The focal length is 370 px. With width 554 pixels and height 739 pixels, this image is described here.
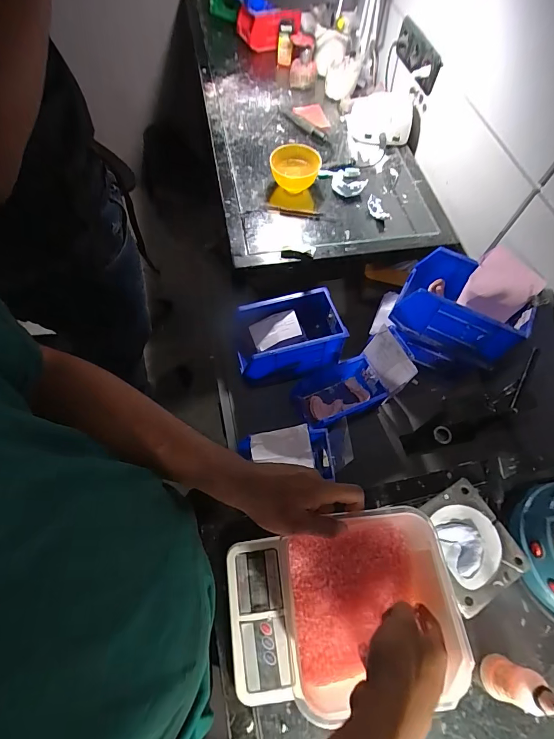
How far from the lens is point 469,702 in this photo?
0.439 m

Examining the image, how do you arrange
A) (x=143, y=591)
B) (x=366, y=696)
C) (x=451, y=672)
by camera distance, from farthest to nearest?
(x=451, y=672)
(x=366, y=696)
(x=143, y=591)

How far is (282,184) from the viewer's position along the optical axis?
807 mm

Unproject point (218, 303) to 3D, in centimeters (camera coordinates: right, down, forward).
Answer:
(-26.1, -29.5, 165.2)

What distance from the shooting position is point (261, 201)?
823 mm

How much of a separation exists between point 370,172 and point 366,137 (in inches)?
3.49

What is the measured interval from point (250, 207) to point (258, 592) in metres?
0.719

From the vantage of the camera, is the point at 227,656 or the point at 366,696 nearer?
the point at 366,696

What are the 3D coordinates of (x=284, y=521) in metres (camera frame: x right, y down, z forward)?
(0.008, 0.154, 0.377)

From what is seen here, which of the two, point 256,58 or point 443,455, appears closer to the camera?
point 443,455

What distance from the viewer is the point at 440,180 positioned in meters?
0.863

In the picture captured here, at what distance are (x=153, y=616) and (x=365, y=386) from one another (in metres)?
0.637

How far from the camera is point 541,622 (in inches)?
18.97

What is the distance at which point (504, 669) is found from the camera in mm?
428

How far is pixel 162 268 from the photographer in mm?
1624

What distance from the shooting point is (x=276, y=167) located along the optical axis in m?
0.803

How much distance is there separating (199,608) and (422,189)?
0.914 meters

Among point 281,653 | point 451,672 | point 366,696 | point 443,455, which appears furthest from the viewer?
point 443,455

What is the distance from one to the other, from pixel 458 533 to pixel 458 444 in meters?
0.323

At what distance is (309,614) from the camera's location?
40.9 cm

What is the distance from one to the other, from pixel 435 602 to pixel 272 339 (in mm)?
518

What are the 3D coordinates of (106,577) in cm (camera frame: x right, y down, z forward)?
(-9.8, 12.0, 21.4)

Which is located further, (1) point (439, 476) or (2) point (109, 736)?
(1) point (439, 476)
